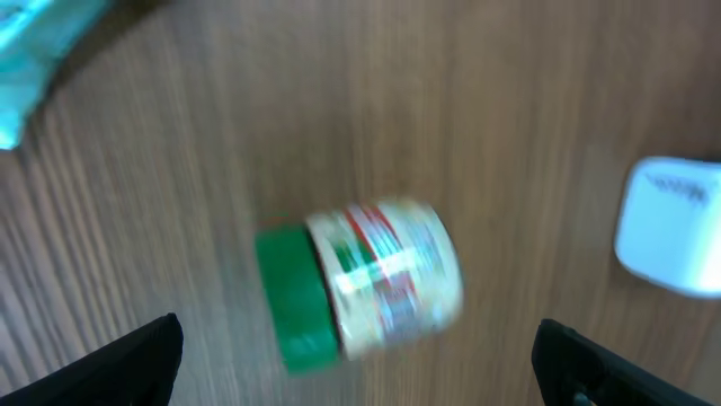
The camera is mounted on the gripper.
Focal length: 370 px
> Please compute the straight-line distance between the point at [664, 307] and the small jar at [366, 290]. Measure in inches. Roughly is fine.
14 inches.
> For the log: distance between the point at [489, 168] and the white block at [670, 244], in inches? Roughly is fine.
6 inches.
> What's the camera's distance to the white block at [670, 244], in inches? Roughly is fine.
10 inches.
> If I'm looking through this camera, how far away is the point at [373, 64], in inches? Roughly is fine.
7 inches.
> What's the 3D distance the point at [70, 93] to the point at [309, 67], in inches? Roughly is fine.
4 inches.
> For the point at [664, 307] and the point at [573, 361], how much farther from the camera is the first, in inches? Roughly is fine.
11 inches.
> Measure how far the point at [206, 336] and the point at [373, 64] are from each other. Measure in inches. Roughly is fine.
7 inches.
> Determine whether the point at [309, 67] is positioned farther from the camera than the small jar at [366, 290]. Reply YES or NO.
YES.
